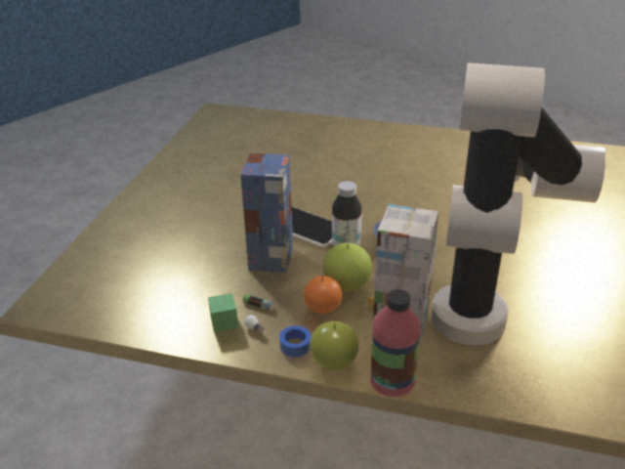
For this image, determine the depth of the battery at (258,302). Report lengths in feet.

3.7ft

What's the camera depth reading for the cube at (223,312), in feet?

3.5ft

What is the depth value of the box at (405,258), in feet?

3.2ft

The battery at (258,302) and point (602,67): distance, in feet?

8.3ft

Figure out whether point (311,36) or point (364,430) is nearer the camera.

point (364,430)

Give me the difference in range between point (447,46) and point (602,67), the first being farther. Report lengths in feet.

1.7ft

How far away does point (575,132) sit from the point where this was shot, in feet?

9.9ft

